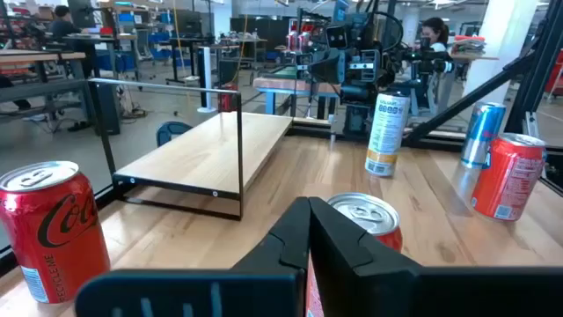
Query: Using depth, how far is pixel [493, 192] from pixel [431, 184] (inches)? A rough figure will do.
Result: Roughly 5 inches
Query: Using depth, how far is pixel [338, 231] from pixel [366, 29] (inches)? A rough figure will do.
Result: Roughly 23 inches
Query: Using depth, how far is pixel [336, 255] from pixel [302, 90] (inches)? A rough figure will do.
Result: Roughly 73 inches
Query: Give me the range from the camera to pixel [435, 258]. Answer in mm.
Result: Roughly 348 millimeters
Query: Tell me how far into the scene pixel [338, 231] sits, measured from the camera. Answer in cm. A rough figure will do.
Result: Roughly 8 centimeters
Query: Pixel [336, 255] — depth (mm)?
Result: Roughly 69 millimeters
